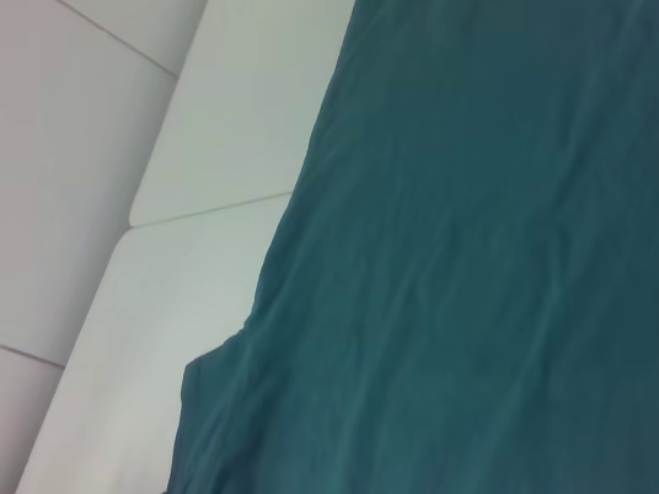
1. How much distance separates the camera from pixel (516, 178)?
[A] 0.434 m
[B] 0.640 m
[A]
2. How much distance separates the camera from pixel (402, 280)?
[A] 0.267 m
[B] 0.470 m
[B]
3. How much distance separates the camera from pixel (113, 476)?
[A] 0.632 m
[B] 1.139 m
[C] 0.351 m
[A]
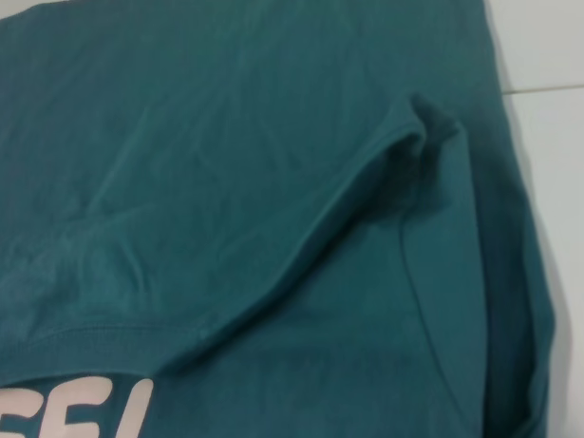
4. How much distance separates the camera from pixel (47, 341)?
[A] 0.141 m
[B] 0.303 m
[B]
5. How much distance separates the camera from pixel (364, 55)?
[A] 0.353 m
[B] 0.510 m
[A]
6. How much distance separates the camera from pixel (87, 184)?
[A] 0.105 m
[B] 0.678 m
[C] 0.364 m
[D] 0.196 m
[C]
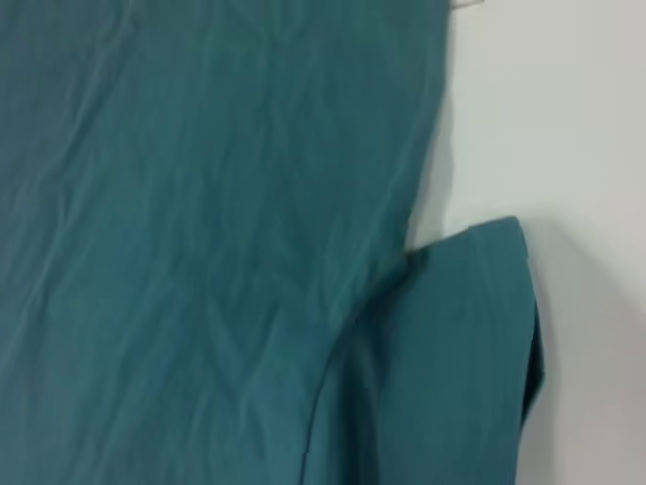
7. How much distance separates the camera from pixel (255, 239)?
[A] 0.331 m
[B] 0.222 m
[A]
8. How much distance separates the camera from pixel (40, 278)?
[A] 0.387 m
[B] 0.218 m
[A]
9. How much distance separates the camera from pixel (221, 186)?
[A] 0.203 m
[B] 0.356 m
[B]
